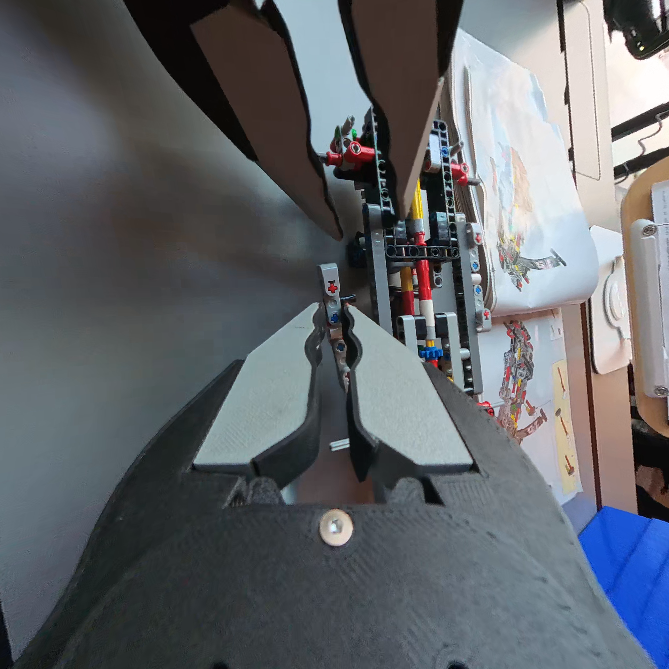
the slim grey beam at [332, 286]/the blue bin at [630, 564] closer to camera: the slim grey beam
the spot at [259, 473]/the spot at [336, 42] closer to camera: the spot at [259, 473]
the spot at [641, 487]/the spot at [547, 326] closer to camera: the spot at [547, 326]
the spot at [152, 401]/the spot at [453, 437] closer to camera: the spot at [453, 437]
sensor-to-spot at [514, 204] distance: 11.1 inches
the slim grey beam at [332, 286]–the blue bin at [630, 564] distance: 19.2 inches
